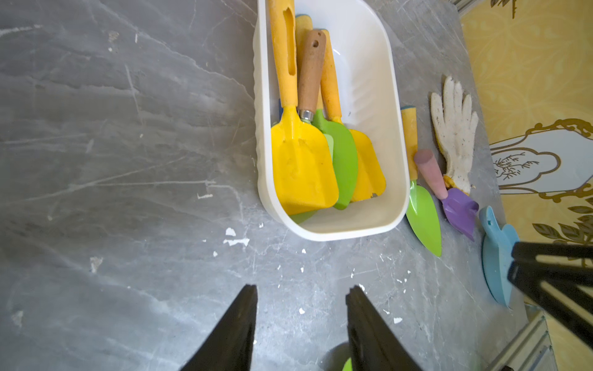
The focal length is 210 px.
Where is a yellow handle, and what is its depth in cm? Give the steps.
Location: (276, 19)
Endpoints: (273, 53), (296, 52)
Apparent span = sqrt((296 - 273)^2 + (53 - 52)^2) = 23 px
Actual span: about 2.1 cm
Distance = focal length * actual span / apparent span = 210 * 2.1 / 23 = 19.2 cm
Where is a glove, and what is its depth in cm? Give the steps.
Location: (456, 124)
Endpoints: (447, 77), (469, 193)
Apparent span = sqrt((469 - 447)^2 + (193 - 77)^2) = 118 px
Actual span: about 22.3 cm
Distance = focal length * actual span / apparent span = 210 * 22.3 / 118 = 39.7 cm
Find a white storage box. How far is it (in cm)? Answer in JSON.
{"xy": [369, 99], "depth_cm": 26.7}
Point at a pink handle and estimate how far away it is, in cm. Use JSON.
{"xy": [425, 160], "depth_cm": 28.6}
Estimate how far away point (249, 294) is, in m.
0.085
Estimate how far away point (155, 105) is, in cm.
18.4
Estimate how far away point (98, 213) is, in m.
0.156
